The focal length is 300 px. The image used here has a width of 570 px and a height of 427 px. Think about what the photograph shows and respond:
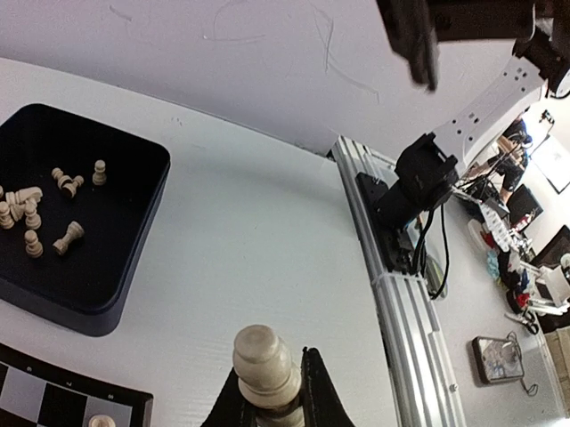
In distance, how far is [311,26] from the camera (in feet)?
1.343

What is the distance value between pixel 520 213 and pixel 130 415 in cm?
471.9

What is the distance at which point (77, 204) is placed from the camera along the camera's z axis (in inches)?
10.23

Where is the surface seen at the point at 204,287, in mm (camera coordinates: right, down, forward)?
(-68, 75, 274)

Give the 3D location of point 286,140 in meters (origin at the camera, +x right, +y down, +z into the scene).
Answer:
(0.018, -0.128, 0.559)

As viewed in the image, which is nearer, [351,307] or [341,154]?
[351,307]

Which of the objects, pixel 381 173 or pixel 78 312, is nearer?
pixel 78 312

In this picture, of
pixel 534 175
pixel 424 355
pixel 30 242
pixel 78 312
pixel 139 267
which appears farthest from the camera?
pixel 534 175

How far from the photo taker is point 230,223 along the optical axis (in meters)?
0.341

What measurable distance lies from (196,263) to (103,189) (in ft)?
0.424

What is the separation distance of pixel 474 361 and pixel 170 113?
0.590m

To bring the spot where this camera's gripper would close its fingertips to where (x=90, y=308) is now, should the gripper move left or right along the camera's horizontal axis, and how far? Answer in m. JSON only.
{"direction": "left", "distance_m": 0.120}

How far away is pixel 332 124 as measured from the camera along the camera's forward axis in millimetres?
543

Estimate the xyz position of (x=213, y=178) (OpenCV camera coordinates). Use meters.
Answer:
(-0.080, -0.038, 0.377)

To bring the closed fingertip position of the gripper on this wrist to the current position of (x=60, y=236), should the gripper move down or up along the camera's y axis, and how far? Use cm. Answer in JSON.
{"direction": "up", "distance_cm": 2.7}

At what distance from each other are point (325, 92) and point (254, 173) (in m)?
0.205

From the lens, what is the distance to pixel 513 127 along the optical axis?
1954 millimetres

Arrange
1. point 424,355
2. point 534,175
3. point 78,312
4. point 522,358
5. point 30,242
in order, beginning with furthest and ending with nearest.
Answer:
point 534,175 > point 522,358 > point 424,355 > point 30,242 > point 78,312

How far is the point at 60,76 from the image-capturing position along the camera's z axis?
366 mm

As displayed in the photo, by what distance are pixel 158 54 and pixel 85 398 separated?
18.16 inches

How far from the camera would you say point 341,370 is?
27.5 cm

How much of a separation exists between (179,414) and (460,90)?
67.0 centimetres

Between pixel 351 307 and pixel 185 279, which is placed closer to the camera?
pixel 185 279

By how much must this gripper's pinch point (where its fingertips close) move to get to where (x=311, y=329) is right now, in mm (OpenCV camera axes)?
(36, 72, 201)

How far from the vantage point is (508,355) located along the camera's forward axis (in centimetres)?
36.9

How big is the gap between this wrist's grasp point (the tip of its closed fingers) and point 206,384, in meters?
0.161

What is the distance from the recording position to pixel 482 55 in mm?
445
